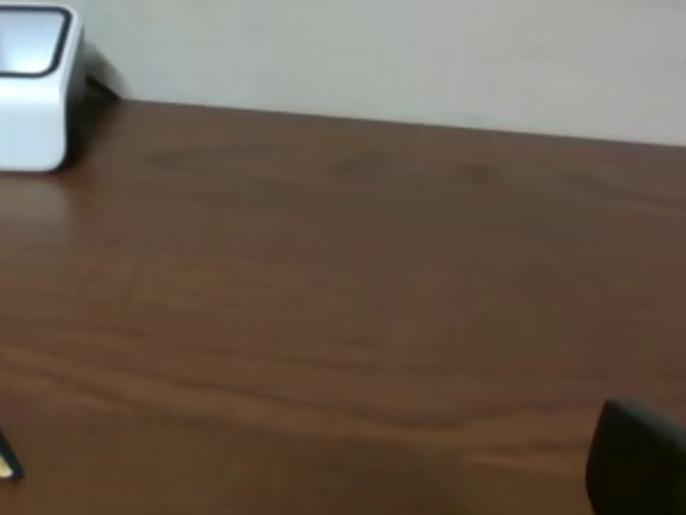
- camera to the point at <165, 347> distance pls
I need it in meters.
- 0.349 m
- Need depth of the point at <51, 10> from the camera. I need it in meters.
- 0.492 m
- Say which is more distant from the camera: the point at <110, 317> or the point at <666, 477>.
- the point at <110, 317>
